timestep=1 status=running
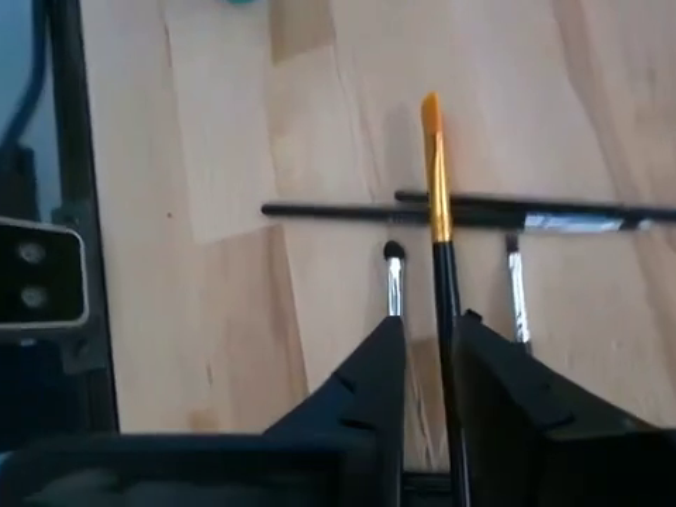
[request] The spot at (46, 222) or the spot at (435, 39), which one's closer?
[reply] The spot at (435, 39), it seems.
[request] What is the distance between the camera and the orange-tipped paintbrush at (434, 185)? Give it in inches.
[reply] I'd say 6.3 in.
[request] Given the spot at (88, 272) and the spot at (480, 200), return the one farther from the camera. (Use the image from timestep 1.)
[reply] I think the spot at (88, 272).
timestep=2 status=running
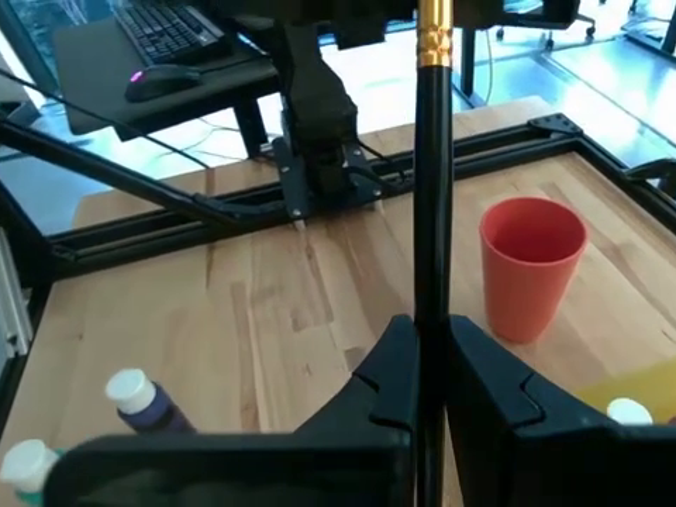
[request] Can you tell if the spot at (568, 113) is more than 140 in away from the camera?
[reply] no
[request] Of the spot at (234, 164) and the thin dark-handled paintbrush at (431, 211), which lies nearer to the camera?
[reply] The closer one is the thin dark-handled paintbrush at (431, 211).
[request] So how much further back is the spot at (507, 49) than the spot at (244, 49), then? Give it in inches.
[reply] My estimate is 88.9 in.
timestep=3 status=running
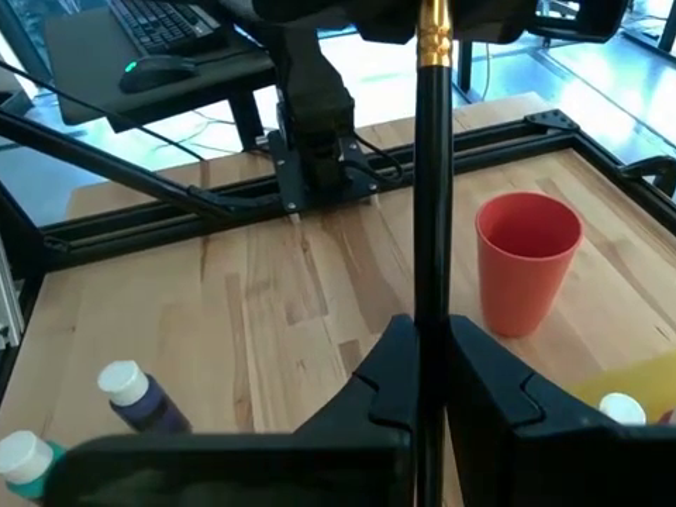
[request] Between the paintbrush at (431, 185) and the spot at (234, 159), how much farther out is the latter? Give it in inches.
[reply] 25.2 in more distance.
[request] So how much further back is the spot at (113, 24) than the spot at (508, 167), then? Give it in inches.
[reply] It's 18.7 in deeper.
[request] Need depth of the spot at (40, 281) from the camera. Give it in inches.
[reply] Approximately 23.0 in.
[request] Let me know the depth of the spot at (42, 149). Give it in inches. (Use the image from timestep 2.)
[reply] Approximately 19.6 in.
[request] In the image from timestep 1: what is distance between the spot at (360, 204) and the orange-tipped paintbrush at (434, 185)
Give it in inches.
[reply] It comes to 1.3 in.
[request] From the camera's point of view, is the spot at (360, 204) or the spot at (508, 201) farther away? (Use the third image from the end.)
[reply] The spot at (360, 204), it's more distant.
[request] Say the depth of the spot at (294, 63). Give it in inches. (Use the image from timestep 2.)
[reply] The camera is 20.0 in from the spot at (294, 63).
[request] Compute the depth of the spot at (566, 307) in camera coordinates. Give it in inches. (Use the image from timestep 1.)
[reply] It's roughly 5.8 in from the lens.
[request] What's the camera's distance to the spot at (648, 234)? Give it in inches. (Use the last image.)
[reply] Estimated at 19.5 in.
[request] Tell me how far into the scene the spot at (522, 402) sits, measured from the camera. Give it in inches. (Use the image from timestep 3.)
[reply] That's 2.4 in.
